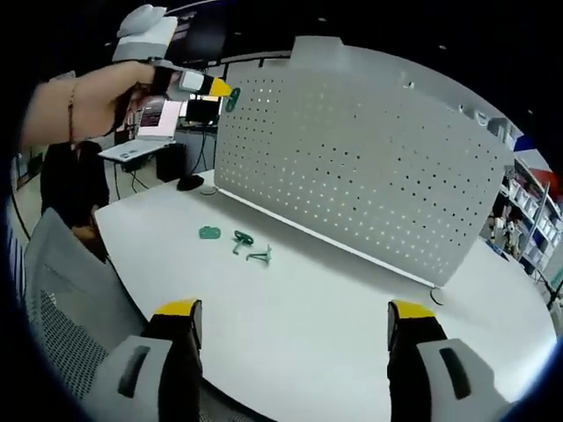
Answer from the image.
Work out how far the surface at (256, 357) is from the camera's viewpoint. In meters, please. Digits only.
0.175

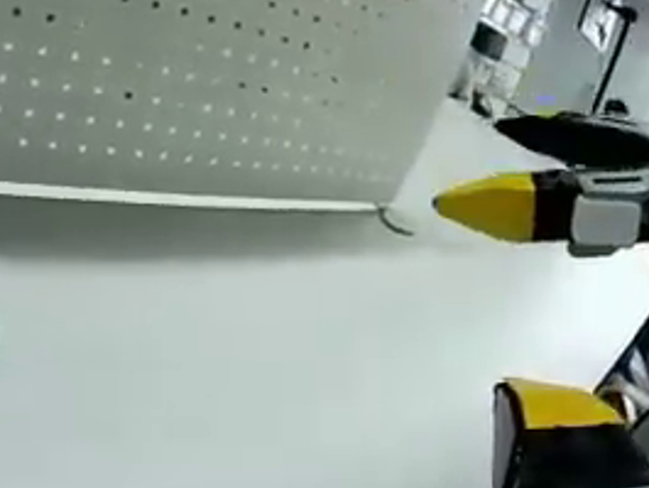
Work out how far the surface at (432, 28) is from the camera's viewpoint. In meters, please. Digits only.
0.539

